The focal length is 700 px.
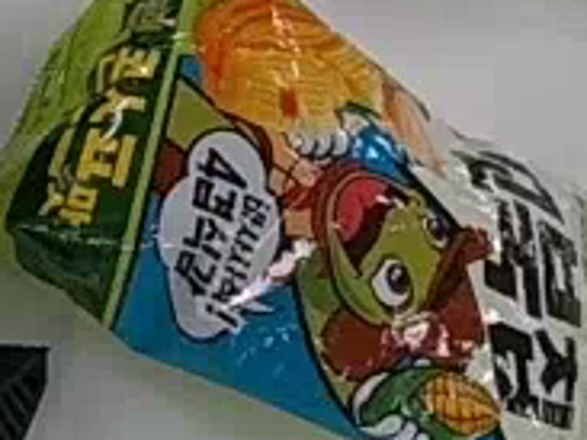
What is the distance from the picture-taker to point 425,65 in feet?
1.206

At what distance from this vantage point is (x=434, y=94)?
35.5 cm

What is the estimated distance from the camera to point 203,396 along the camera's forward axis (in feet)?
0.710

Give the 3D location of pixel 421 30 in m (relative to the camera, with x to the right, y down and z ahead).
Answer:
(0.072, -0.107, 0.385)

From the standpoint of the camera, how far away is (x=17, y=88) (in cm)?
24.7

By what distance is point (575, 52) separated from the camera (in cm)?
44.9

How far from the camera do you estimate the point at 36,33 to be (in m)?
0.266

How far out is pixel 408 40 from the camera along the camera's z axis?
374mm

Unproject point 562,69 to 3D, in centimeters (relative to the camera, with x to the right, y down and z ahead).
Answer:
(17.0, -9.5, 42.9)

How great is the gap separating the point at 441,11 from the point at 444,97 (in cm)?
7.9

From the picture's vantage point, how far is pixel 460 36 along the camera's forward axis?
1.306 ft

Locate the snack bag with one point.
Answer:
(335,258)
